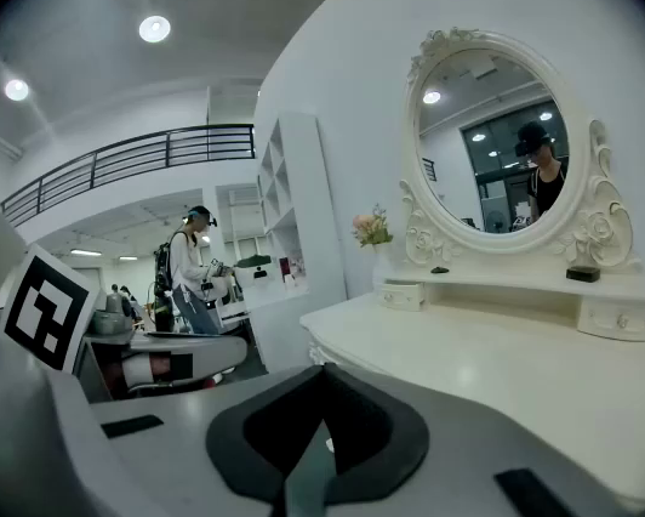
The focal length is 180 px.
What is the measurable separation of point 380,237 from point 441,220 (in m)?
0.231

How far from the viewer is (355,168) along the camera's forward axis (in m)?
0.861

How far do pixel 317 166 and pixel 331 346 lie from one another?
1020 millimetres

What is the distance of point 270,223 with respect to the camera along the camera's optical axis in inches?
61.30

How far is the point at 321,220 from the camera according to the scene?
1070mm

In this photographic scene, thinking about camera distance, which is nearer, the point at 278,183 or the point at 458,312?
the point at 458,312

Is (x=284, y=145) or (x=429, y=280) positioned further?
(x=284, y=145)

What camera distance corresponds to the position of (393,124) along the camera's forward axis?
0.615 meters

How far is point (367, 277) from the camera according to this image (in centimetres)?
93.4

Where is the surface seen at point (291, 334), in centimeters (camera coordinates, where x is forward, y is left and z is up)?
(97.3, 17.6, -42.6)

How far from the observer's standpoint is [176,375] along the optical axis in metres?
0.095

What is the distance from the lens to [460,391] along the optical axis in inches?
6.98

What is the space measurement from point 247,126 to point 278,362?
145.52 inches

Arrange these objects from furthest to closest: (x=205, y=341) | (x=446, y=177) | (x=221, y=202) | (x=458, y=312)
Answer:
(x=221, y=202), (x=446, y=177), (x=458, y=312), (x=205, y=341)

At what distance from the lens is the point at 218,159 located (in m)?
2.657

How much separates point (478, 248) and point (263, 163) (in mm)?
1640

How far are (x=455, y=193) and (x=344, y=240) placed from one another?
0.644 metres

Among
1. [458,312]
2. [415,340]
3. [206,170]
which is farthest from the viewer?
[206,170]

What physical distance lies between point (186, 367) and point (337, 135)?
3.735 ft

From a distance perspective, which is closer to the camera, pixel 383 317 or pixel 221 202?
pixel 383 317

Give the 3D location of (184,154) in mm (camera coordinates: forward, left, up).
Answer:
(2399, 2220, 1725)

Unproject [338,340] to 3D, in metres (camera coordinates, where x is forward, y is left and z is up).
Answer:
(0.410, -0.039, -0.195)

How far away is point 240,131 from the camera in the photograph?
2804 millimetres
